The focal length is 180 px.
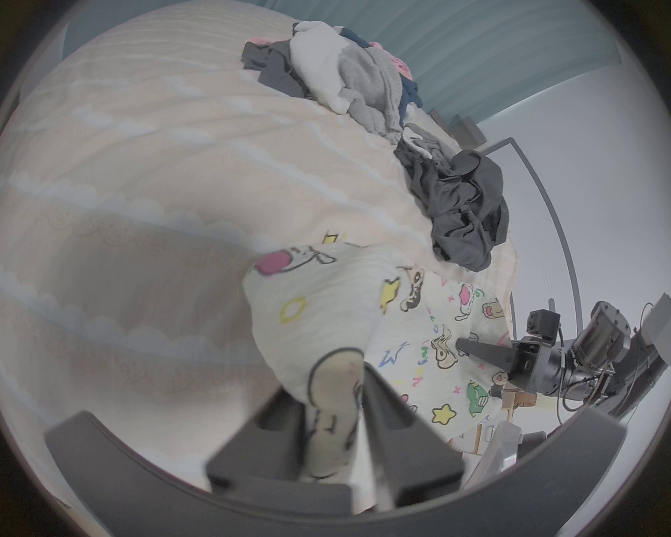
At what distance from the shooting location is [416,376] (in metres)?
0.14

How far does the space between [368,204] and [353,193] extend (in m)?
0.02

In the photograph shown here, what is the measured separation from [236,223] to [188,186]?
0.04 metres

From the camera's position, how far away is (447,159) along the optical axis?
0.36 meters

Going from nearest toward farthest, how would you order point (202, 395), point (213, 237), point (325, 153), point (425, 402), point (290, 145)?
point (202, 395), point (213, 237), point (425, 402), point (290, 145), point (325, 153)

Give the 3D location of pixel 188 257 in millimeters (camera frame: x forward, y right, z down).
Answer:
(92, -90, -7)

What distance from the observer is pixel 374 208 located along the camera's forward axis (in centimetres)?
21.0

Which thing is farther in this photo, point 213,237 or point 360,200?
point 360,200

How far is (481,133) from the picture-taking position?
1016mm

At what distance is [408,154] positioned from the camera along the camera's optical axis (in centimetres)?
30.1

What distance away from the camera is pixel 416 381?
13.6cm

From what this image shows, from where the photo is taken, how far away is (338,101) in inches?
8.15

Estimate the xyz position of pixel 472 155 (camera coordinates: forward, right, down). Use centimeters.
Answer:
(27.7, 28.1, -23.2)

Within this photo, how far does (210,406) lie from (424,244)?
1.009ft

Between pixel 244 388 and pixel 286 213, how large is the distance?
0.13 meters

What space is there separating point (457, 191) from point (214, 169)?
36.3 centimetres

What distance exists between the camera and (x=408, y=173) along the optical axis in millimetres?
311

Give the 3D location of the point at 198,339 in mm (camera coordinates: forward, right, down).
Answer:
(85, -79, 41)

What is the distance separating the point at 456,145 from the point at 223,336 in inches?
58.66

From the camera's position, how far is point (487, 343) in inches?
6.35

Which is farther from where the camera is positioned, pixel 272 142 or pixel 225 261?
pixel 272 142

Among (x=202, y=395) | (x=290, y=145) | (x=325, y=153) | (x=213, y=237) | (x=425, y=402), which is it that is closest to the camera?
(x=202, y=395)
